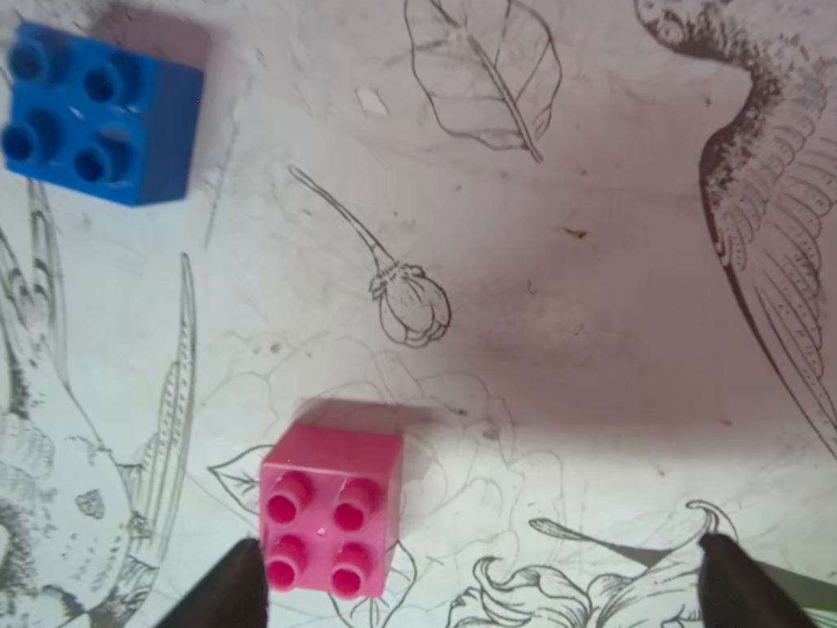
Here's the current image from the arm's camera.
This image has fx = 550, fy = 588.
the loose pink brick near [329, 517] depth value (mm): 129
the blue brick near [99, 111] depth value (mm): 120
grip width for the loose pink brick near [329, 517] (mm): 33
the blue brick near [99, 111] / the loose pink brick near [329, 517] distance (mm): 100
